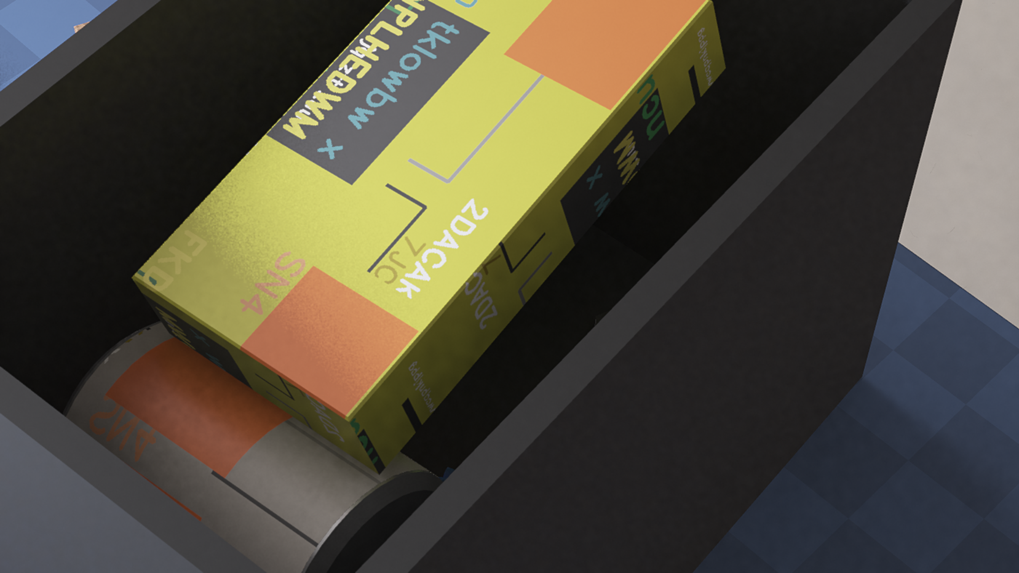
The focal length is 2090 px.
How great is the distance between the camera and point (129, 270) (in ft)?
2.359

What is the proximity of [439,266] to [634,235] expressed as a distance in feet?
0.854

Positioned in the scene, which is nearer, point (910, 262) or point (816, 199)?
point (816, 199)

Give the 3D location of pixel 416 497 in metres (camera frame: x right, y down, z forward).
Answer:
(-0.028, 0.063, 0.621)

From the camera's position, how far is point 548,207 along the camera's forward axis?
0.618 m

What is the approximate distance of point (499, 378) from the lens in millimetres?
827

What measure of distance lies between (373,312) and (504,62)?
9.4 centimetres

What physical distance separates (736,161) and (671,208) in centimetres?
5.5

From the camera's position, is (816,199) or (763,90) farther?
(763,90)

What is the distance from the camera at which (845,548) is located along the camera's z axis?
30.98 inches

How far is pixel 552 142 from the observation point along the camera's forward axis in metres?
0.622

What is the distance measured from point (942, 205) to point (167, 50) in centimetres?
112.5

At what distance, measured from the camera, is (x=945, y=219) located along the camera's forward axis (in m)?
1.684

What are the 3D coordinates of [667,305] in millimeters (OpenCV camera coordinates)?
(44, 5, 584)

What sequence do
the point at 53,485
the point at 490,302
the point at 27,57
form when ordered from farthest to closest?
1. the point at 27,57
2. the point at 490,302
3. the point at 53,485

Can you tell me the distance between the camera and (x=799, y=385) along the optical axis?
29.81 inches

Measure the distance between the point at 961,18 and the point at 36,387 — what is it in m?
1.263

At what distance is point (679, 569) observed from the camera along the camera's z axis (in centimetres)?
76.1

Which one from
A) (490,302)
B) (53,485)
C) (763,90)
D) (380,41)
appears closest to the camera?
(53,485)

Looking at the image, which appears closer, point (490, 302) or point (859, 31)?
point (490, 302)

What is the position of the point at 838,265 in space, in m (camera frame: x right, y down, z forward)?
(0.112, -0.007, 0.710)

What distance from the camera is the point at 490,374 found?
0.828 metres

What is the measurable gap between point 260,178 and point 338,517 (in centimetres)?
10.9
